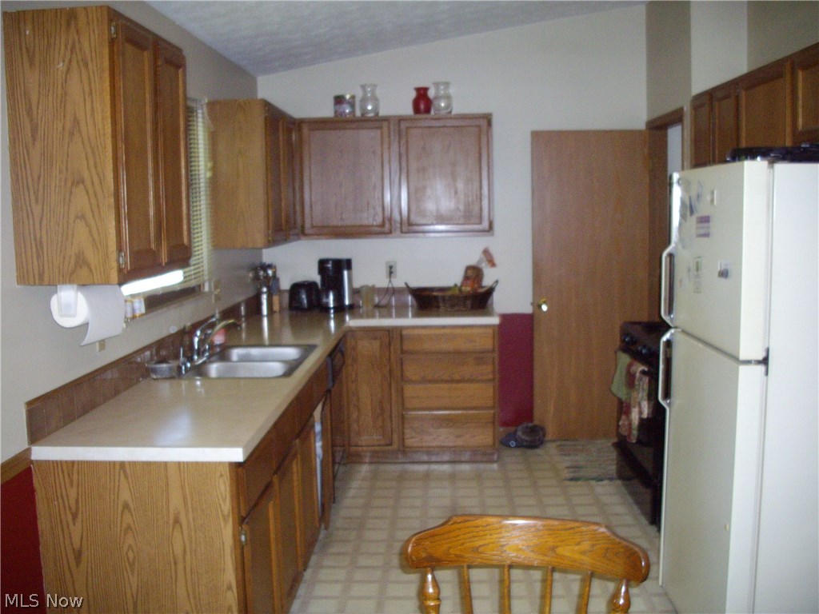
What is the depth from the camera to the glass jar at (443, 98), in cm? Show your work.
Edges: (442, 81), (442, 115)
Real span across the view ≈ 21.5 cm
Span in pixels = 115 − 81 = 34 px
Focal length ≈ 870 px
Depth = focal length × real span ÷ span in pixels = 870 × 21.5 ÷ 34 = 550.1 cm
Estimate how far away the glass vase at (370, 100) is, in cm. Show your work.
Edges: (369, 83), (369, 117)
Real span across the view ≈ 21.4 cm
Span in pixels = 117 − 83 = 34 px
Depth = focal length × real span ÷ span in pixels = 870 × 21.4 ÷ 34 = 547.6 cm
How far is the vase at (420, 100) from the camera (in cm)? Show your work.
Edges: (422, 86), (422, 115)
Real span across the view ≈ 18.3 cm
Span in pixels = 115 − 86 = 29 px
Depth = focal length × real span ÷ span in pixels = 870 × 18.3 ÷ 29 = 549.0 cm
